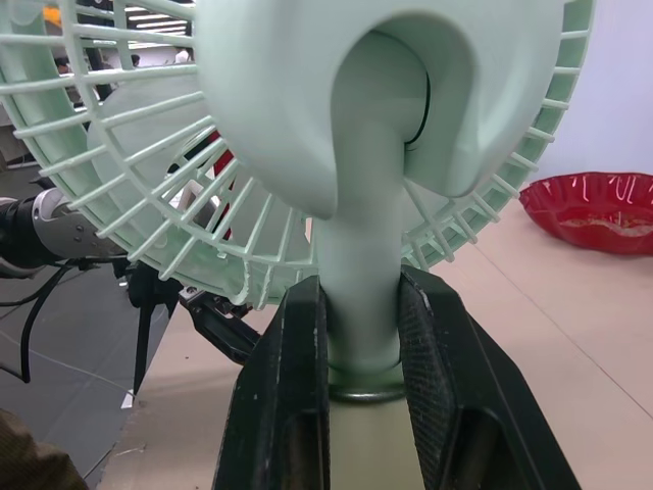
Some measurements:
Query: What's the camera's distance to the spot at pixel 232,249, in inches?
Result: Its depth is about 3.8 in.
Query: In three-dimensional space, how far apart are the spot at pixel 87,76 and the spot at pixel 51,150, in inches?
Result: Roughly 0.7 in in a straight line.
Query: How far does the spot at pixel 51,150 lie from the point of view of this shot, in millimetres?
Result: 85 mm.
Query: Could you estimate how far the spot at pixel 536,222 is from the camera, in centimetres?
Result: Its depth is about 50.6 cm.
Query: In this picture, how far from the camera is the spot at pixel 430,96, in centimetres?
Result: Approximately 6.6 cm.
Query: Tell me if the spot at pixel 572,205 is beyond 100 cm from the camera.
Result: No
